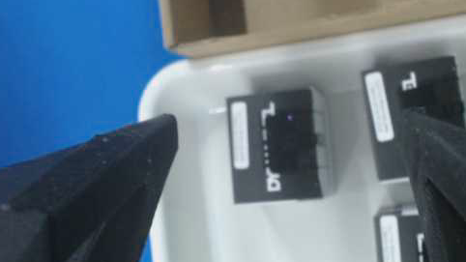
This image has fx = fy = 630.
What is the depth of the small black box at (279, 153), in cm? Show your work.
Real size ≈ 5.3 cm
Edges: (275, 93), (283, 199)
Size in pixels = √((283 - 275)² + (199 - 93)²) = 106 px
Distance from the camera = focal length · real size / size in pixels = 630 · 5.3 / 106 = 31.5 cm
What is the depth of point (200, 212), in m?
0.379
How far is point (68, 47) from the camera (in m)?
0.409
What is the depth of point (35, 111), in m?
0.411
